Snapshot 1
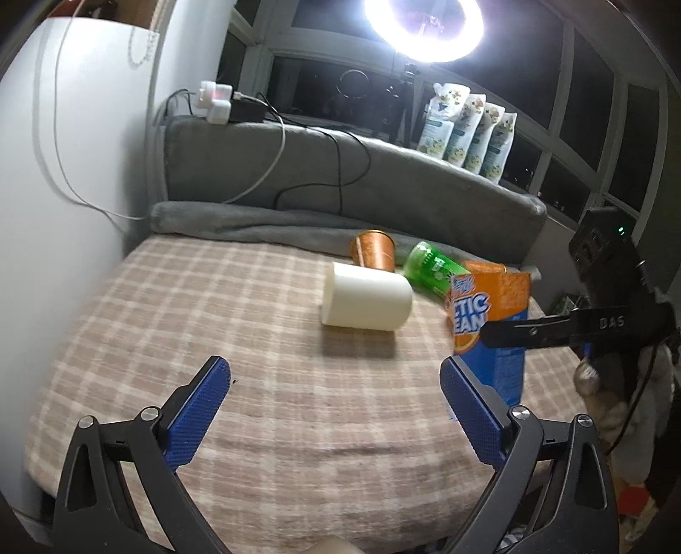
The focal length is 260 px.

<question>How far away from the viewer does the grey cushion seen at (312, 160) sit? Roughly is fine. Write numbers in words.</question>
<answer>sixteen inches</answer>
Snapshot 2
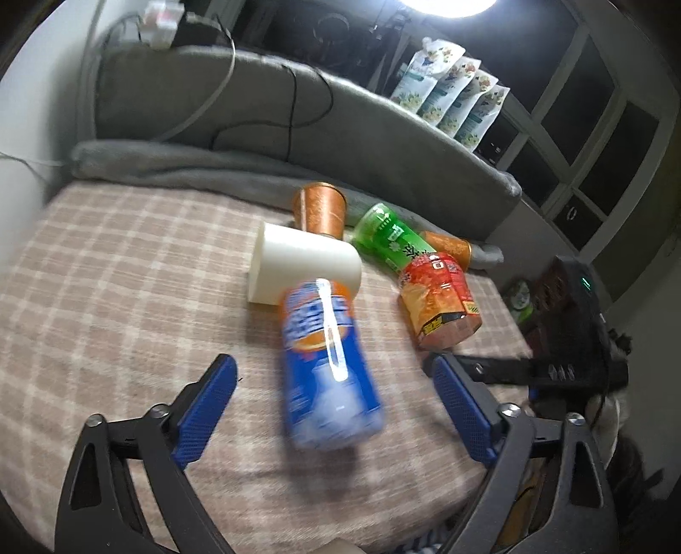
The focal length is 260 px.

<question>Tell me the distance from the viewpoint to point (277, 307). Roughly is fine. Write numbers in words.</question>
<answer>ten inches</answer>
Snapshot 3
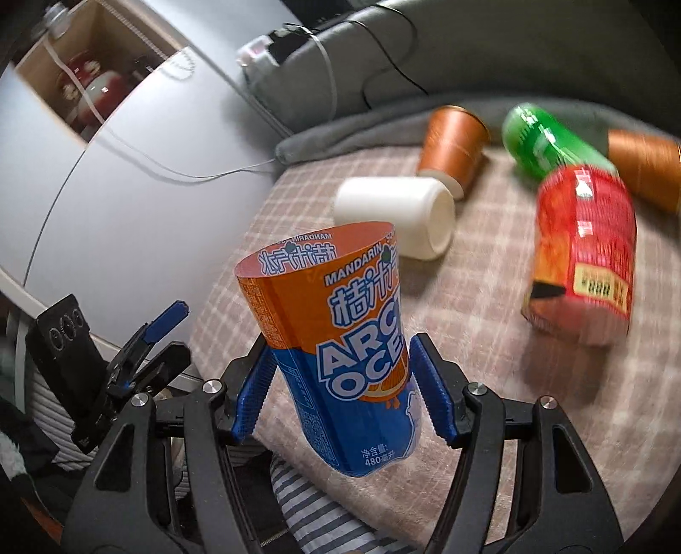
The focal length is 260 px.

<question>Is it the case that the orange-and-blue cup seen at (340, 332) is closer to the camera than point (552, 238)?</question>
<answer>yes</answer>
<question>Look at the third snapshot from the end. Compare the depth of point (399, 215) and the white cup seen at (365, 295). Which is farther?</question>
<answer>point (399, 215)</answer>
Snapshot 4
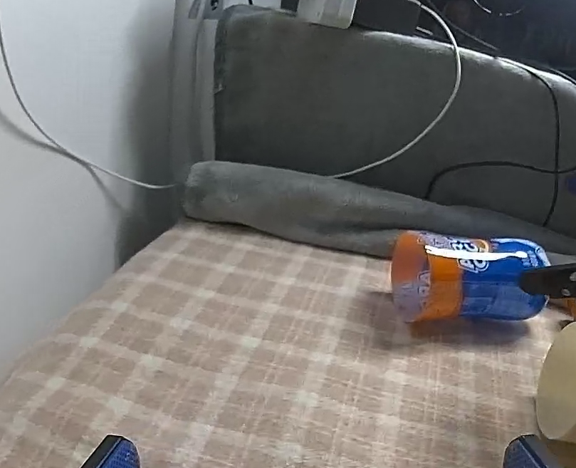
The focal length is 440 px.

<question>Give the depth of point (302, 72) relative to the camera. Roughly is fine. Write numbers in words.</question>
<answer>sixteen inches</answer>
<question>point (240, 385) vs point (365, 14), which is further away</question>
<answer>point (365, 14)</answer>
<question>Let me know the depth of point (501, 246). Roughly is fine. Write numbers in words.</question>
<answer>twelve inches</answer>
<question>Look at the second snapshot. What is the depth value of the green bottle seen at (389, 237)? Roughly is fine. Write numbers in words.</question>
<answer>fourteen inches</answer>
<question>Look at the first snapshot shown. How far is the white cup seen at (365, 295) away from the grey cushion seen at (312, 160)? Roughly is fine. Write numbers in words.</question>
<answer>ten inches</answer>
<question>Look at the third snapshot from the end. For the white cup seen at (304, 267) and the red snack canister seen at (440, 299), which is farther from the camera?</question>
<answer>the red snack canister</answer>
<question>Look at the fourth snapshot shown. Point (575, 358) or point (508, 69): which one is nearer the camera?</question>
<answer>point (575, 358)</answer>
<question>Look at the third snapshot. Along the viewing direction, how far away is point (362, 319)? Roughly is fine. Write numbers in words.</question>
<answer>three inches</answer>
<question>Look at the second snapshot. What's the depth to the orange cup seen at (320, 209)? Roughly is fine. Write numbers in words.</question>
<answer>twelve inches</answer>
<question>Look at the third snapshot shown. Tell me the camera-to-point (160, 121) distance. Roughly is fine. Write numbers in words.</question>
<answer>fourteen inches</answer>
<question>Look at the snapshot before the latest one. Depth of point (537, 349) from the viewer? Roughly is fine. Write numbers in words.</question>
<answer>five inches</answer>
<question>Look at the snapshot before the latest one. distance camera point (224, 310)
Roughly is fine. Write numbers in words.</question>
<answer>fifteen inches</answer>
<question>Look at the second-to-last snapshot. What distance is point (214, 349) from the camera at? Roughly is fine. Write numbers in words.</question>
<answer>fourteen inches</answer>
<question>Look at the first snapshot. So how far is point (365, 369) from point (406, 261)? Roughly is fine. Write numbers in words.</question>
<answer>eight inches</answer>
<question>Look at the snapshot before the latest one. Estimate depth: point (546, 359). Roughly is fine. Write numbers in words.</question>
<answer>five inches</answer>
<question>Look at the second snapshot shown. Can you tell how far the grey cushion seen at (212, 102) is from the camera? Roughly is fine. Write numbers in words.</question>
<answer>eleven inches</answer>
